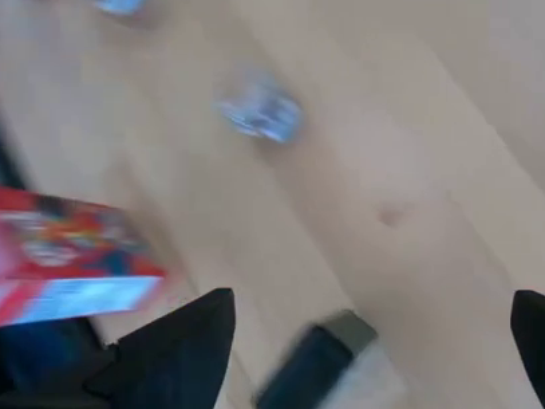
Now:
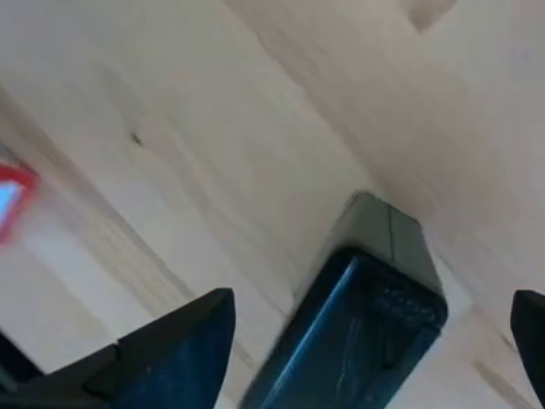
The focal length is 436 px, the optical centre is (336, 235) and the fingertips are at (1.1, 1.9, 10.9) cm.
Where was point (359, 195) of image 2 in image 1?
[343, 310]
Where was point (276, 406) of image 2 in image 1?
[273, 406]
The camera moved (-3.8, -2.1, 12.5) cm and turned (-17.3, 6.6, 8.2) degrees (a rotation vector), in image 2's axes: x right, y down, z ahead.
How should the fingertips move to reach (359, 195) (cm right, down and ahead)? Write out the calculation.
In image 1: (343, 310)
Lens distortion: small
With the camera's turn undone = (343, 310) rotated by (17.3, -6.6, -8.2) degrees = (294, 180)
Parallax in x = 294 - 359 = -65 px
Pixels from centre = 294 - 336 = -42 px
Depth = (focal length × move right - pixels from centre × move ahead) / parallax = (436 × (-3.8) - (-42) × 12.5) / (-65) = (-1656.8 - (-525)) / (-65) = -1131.8 / (-65) = 17.4 cm
Right of the camera = (x - centre x) × depth / focal length = (359 - 336) × 17.4 / 436 = 0.9 cm
Down from the camera = (y - centre y) × depth / focal length = (195 - 235) × 17.4 / 436 = -1.6 cm
Offset = (right, down, depth) - fingertips = (0.9, -1.6, 17.4) - (1.1, 1.9, 10.9) = (-0.2, -3.5, 6.5) cm
Is that point where the fingertips would close? no
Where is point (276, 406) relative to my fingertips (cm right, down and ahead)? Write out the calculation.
In image 1: (273, 406)
Lens distortion: small
With the camera's turn undone = (273, 406) rotated by (17.3, -6.6, -8.2) degrees = (242, 279)
Parallax in y = 279 - 406 = -127 px
Pixels from centre = 279 - 235 = 44 px
Depth = (focal length × move down - pixels from centre × move ahead) / parallax = (436 × (-2.1) - 44 × 12.5) / (-127) = (-915.6 - 550) / (-127) = -1465.6 / (-127) = 11.5 cm
Right of the camera = (x - centre x) × depth / focal length = (276 - 336) × 11.5 / 436 = -1.6 cm
Down from the camera = (y - centre y) × depth / focal length = (406 - 235) × 11.5 / 436 = 4.5 cm
Offset = (right, down, depth) - fingertips = (-1.6, 4.5, 11.5) - (1.1, 1.9, 10.9) = (-2.7, 2.6, 0.6) cm
Is that point where the fingertips would close? no
